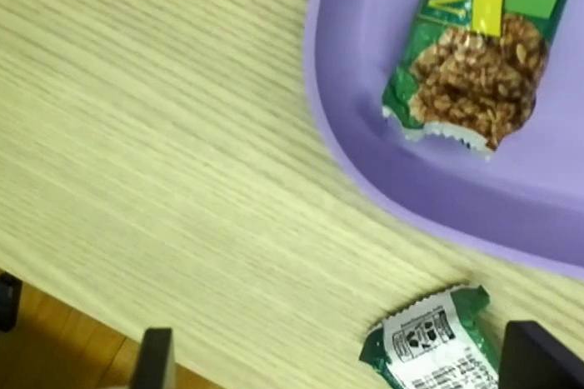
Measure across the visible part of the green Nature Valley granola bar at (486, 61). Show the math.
Physical size ≈ 3.9 cm
Edge pixels: (408, 38), (540, 78)
Size in the image = √((540 − 408)² + (78 − 38)²) = 138 px
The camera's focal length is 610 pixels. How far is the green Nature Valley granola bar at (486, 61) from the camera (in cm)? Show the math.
Distance = focal length × physical size / size in the image = 610 × 3.9 / 138 = 17.2 cm
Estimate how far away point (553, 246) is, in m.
0.20
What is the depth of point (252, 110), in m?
0.23
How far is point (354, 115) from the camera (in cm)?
20.7
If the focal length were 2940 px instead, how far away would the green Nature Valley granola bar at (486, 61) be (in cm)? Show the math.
Distance = focal length × physical size / size in the image = 2940 × 3.9 / 138 = 83.1 cm
